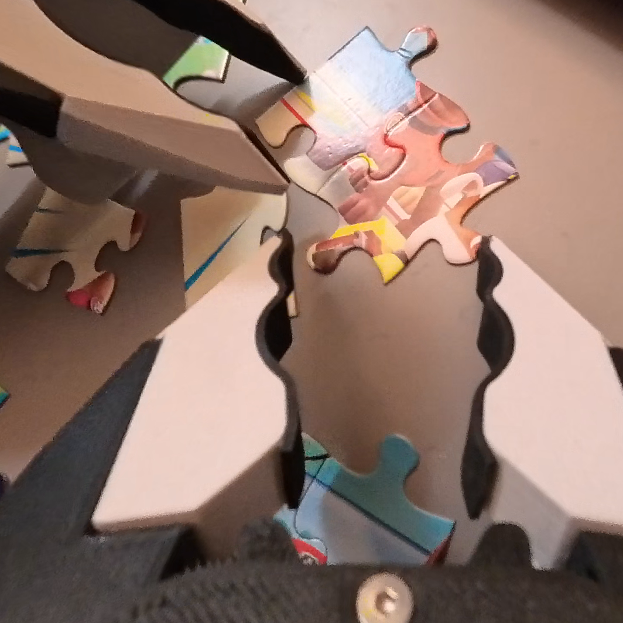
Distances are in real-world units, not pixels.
The estimated distance from the point at column 351, row 24 to the point at column 490, row 473 is 18 cm.
The distance from the camera to the point at column 581, row 119 is 14 cm.
Depth-wise, of the point at column 552, row 488 and the point at column 60, row 324, the nearer is the point at column 552, row 488.
Comparing how far the point at column 130, row 205 and the point at column 490, row 473 are from the camera, the farther is the point at column 130, row 205.
Looking through the camera, the point at column 351, row 24 is about 18 cm away.
The point at column 44, row 402 lies at roughly 21 cm from the camera.
The straight-line distance between the point at column 581, row 119 and the point at column 552, row 488 is 13 cm.
